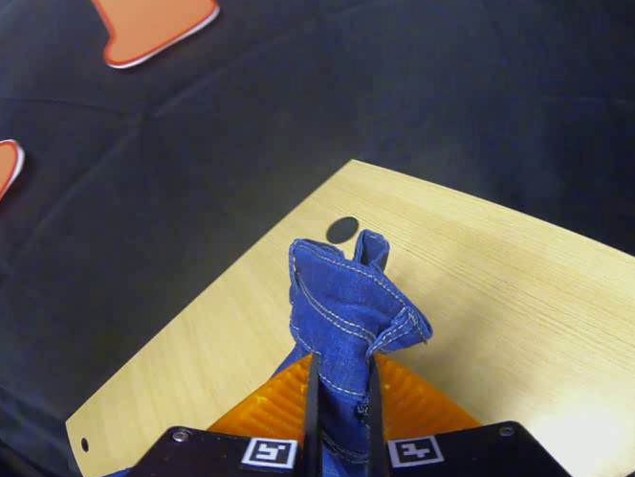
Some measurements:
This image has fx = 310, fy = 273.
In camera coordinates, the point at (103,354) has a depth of 44.6cm.
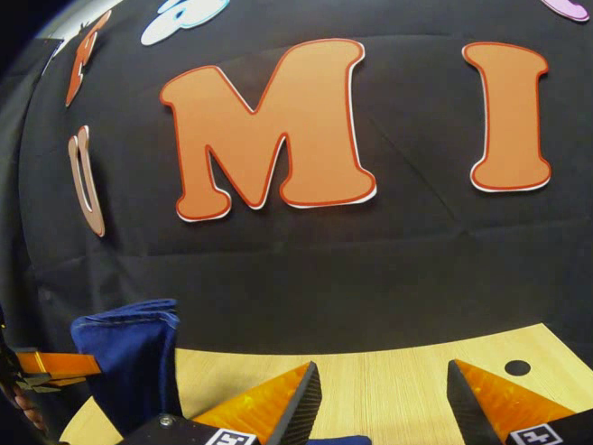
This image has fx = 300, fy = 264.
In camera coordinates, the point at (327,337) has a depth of 55.8cm.
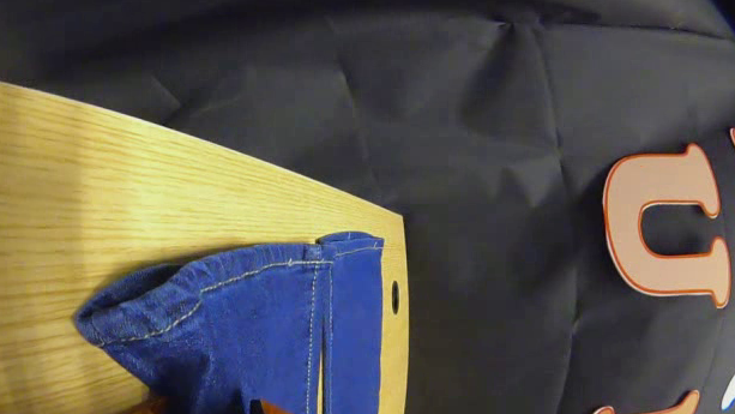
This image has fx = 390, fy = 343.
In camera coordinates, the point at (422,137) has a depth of 78.8cm.
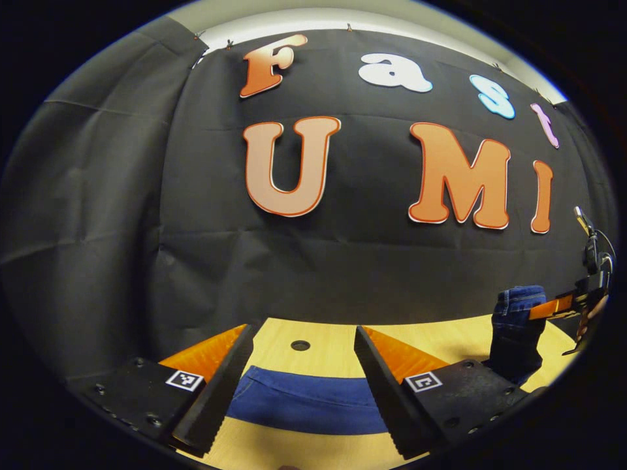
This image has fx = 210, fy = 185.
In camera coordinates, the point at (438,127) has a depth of 43.1cm.
